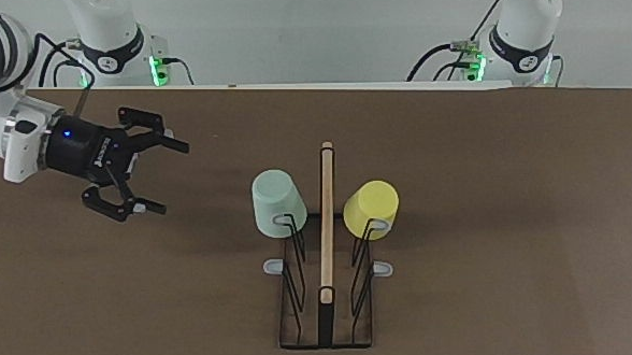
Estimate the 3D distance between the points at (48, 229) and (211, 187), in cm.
26.5
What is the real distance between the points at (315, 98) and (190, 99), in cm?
23.3
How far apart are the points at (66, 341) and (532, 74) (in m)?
1.008
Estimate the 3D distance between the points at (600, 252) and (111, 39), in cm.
94.4
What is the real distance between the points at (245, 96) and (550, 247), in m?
0.607
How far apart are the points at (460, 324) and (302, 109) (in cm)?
49.5
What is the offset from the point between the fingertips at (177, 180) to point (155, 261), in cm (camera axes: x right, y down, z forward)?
-6.5, 11.9, 13.8
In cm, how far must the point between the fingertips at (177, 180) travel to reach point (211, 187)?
22.3
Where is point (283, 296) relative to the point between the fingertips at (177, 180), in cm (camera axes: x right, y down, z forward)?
13.5, 16.8, 10.6
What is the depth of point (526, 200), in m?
1.104
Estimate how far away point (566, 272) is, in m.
1.018
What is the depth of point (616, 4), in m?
1.863
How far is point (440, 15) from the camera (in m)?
1.875
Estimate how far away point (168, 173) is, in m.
1.126
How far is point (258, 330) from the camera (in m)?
0.957
